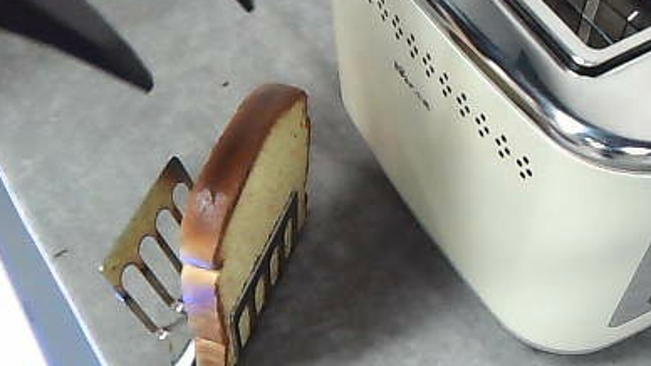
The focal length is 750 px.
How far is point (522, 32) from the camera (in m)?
0.281
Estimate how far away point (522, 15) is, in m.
0.285
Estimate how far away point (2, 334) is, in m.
0.424
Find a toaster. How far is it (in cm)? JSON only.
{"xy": [596, 71], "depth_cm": 27.2}
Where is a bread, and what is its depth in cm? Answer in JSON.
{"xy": [245, 210], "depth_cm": 32.7}
